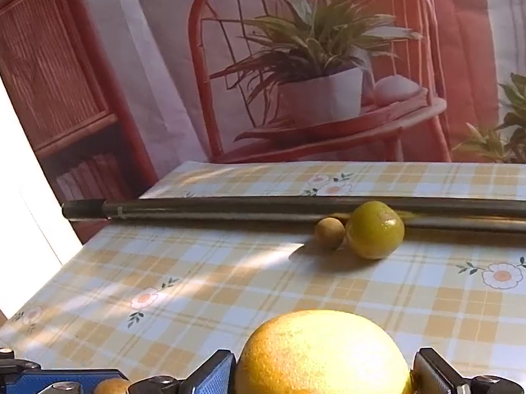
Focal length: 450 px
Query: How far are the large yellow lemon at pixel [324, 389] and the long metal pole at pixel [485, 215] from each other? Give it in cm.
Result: 28.0 centimeters or so.
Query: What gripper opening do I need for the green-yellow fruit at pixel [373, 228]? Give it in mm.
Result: Around 45 millimeters, I'd say.
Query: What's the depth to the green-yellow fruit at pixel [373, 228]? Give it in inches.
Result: Estimated at 13.7 inches.
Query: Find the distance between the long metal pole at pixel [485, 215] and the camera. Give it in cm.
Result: Looks like 34.8 centimeters.
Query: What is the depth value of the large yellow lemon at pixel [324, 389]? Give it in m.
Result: Approximately 0.109 meters.
